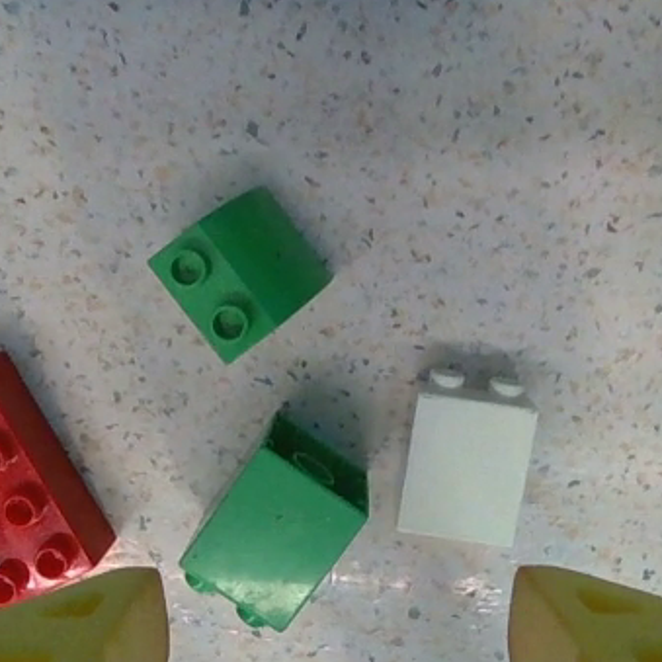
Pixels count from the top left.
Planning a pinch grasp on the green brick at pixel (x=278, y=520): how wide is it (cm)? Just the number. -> 3.2
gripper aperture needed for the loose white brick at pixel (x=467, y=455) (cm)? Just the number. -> 3.1
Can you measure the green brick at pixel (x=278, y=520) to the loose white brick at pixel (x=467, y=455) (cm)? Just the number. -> 5.1
